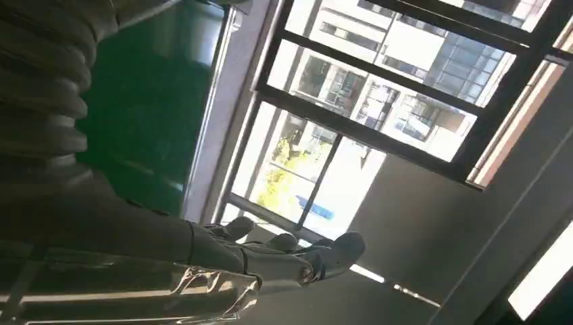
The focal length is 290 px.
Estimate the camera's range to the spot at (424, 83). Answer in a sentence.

The camera is 2.34 meters from the spot at (424, 83).

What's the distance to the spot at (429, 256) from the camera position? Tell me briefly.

2.57 meters.

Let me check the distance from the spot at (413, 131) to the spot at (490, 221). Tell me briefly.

0.96 meters or so.

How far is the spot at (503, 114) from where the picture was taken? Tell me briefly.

Looks like 2.18 meters.

